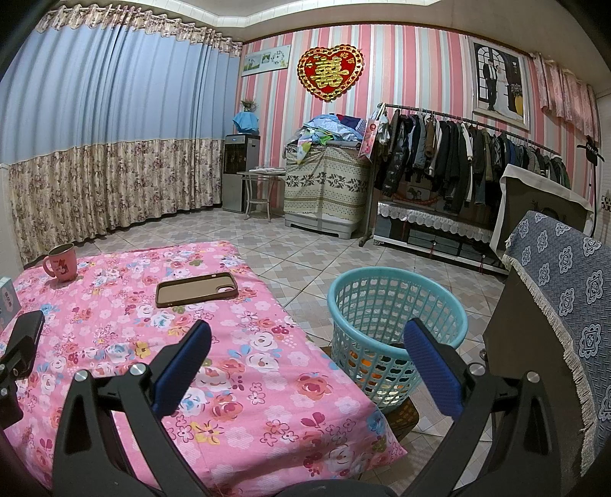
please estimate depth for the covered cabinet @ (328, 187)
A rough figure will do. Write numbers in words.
Two hundred ten centimetres.
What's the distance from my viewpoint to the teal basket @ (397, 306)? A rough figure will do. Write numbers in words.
Forty-seven centimetres.
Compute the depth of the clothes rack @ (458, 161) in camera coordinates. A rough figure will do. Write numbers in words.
One hundred forty-seven centimetres.
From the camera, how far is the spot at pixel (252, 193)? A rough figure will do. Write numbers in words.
Two hundred eighty-two centimetres.
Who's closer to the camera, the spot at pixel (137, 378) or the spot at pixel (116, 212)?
The spot at pixel (137, 378).
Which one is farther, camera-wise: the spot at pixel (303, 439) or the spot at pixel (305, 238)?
The spot at pixel (305, 238).
